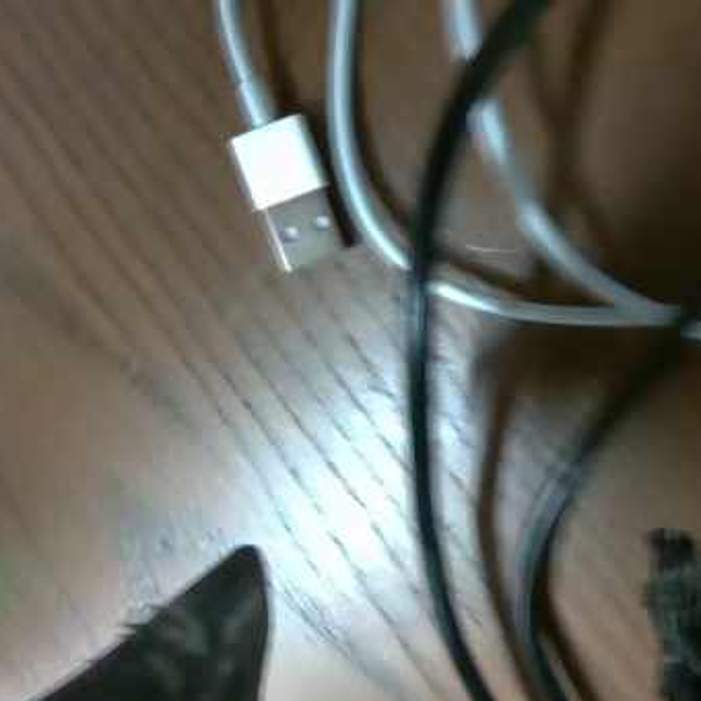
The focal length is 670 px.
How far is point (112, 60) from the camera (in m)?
0.133
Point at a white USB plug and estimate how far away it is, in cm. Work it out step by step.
Position in the image: (273, 153)
Endpoints: (263, 127), (318, 260)
Apparent size = sqrt((318 - 263)^2 + (260 - 127)^2) = 144 px
Physical size: about 2.6 cm
Depth = focal length * physical size / apparent size = 670 * 2.6 / 144 = 12.1 cm
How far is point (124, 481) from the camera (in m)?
0.162
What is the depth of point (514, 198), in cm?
11.5
